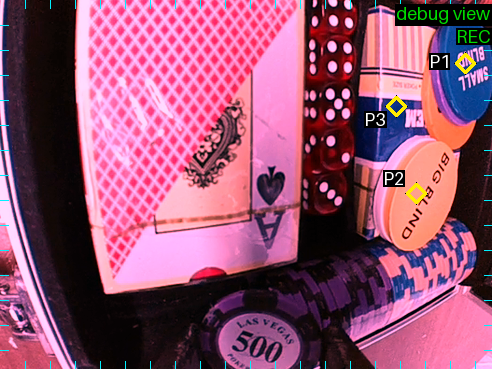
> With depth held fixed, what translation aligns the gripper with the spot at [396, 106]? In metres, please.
Needs 0.051 m right and 0.065 m up to point at the spot at [396, 106].
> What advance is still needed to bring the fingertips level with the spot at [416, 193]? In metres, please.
Something like 0.037 m.
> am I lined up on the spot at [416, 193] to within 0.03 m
No
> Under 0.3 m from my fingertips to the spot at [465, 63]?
Yes
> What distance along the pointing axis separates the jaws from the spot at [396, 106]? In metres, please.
About 0.046 m along the axis.
